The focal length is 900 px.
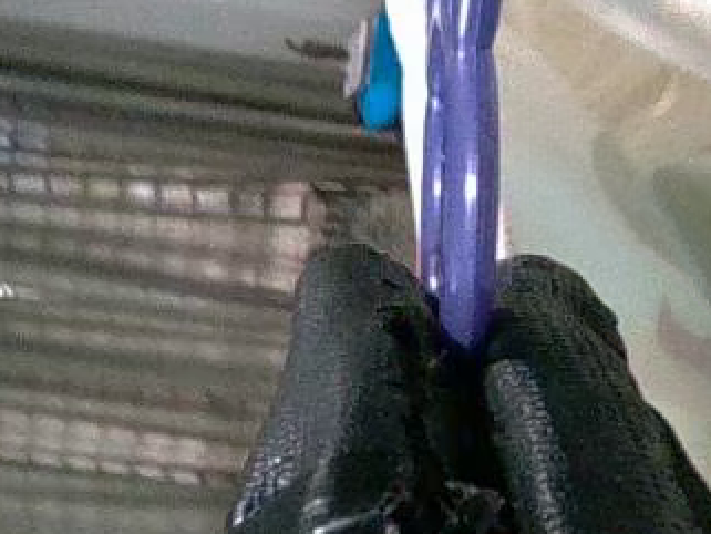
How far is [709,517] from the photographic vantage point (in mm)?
64

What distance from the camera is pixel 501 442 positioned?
2.69 inches

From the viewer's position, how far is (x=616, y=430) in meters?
0.065

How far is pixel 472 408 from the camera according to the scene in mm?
73

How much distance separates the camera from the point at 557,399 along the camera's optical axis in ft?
0.224

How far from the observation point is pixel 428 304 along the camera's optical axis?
8.1cm

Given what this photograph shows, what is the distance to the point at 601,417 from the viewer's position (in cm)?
6.6

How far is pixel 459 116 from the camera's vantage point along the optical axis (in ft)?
0.251

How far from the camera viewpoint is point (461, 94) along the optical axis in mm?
76

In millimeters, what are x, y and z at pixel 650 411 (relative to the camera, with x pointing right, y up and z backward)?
(23, -11, -70)

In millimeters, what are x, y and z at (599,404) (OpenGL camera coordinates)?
(18, -10, -68)

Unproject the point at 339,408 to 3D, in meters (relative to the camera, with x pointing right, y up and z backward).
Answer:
(-0.001, -0.010, -0.065)
